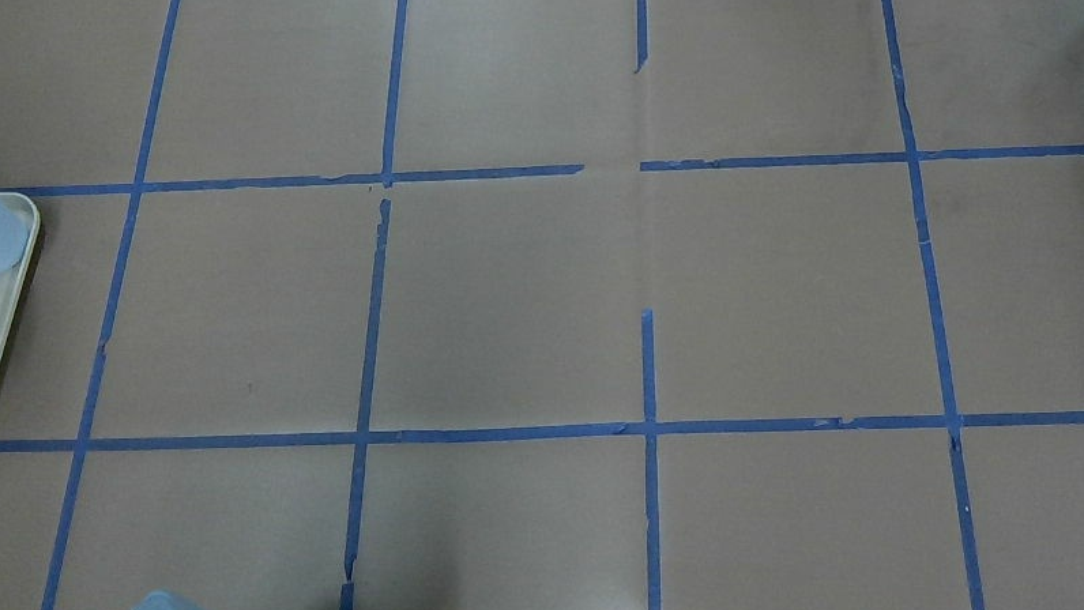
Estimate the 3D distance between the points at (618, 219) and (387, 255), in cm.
21.2
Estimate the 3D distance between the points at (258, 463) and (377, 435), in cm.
10.1
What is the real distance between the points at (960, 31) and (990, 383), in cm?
34.3
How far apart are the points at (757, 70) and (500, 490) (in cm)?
45.0
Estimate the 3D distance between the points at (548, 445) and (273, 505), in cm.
22.8
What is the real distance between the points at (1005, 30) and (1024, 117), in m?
0.094
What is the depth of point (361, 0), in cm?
98.3
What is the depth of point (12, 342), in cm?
84.6
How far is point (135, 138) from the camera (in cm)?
92.9
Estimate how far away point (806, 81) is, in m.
0.911
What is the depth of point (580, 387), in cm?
80.2
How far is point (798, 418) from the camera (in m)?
0.784
